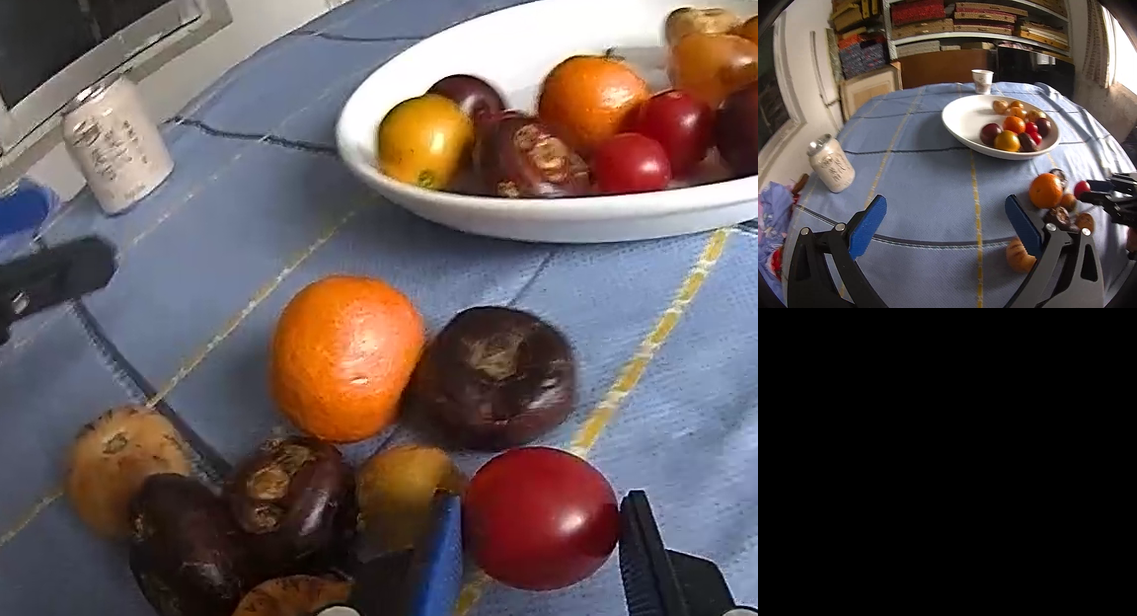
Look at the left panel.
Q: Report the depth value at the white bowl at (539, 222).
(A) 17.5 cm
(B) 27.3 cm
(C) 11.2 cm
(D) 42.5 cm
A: (A) 17.5 cm
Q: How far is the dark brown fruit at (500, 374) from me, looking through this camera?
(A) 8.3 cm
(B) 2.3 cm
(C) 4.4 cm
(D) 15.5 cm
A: (D) 15.5 cm
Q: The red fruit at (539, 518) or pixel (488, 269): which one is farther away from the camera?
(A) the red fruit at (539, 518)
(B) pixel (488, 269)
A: (B) pixel (488, 269)
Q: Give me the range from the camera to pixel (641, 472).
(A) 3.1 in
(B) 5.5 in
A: (B) 5.5 in
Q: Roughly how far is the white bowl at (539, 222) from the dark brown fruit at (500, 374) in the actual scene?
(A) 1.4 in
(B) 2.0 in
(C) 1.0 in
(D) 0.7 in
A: (B) 2.0 in
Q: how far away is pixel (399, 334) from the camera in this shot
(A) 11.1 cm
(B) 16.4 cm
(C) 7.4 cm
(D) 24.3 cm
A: (B) 16.4 cm
